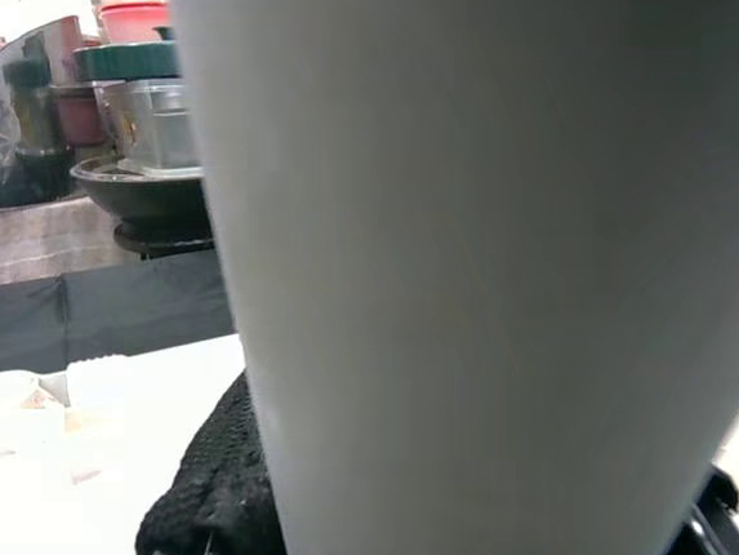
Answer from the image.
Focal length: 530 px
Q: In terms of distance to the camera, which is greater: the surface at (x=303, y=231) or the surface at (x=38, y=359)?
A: The surface at (x=38, y=359).
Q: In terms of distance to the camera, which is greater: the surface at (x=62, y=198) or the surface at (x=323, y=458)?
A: The surface at (x=62, y=198).
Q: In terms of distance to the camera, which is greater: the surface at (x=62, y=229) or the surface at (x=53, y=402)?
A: The surface at (x=62, y=229).
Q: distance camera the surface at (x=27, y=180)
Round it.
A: 98 centimetres.
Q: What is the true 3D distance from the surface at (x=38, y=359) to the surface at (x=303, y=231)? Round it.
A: 51 centimetres.
